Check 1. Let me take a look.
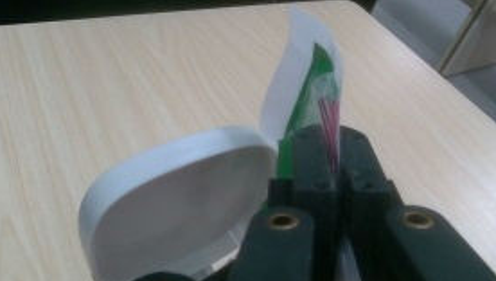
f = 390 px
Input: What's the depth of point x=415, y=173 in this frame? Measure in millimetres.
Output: About 393 millimetres.
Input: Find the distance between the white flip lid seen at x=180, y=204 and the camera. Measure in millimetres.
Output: About 146 millimetres.
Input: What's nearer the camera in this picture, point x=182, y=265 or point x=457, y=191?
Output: Point x=182, y=265.
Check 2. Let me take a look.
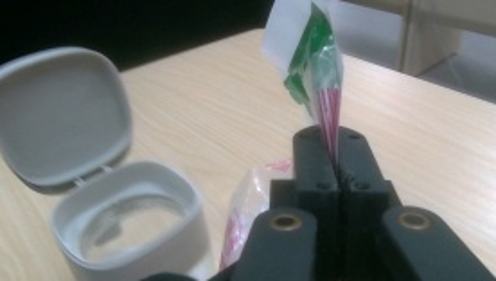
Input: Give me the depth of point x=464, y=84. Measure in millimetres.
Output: About 1794 millimetres.
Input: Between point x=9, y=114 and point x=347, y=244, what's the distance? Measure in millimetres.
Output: About 207 millimetres.
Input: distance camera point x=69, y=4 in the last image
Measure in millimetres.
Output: About 829 millimetres.
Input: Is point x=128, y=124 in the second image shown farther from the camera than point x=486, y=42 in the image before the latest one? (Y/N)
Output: N.
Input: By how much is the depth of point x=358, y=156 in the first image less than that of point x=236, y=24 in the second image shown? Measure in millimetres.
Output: 1027 millimetres.
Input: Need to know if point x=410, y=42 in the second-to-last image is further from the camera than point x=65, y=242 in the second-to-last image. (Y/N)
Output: Y.
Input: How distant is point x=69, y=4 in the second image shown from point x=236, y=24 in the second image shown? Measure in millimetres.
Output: About 442 millimetres.
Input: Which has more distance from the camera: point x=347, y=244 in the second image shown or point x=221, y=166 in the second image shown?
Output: Point x=221, y=166 in the second image shown.
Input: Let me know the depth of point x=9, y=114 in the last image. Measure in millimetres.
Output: About 220 millimetres.
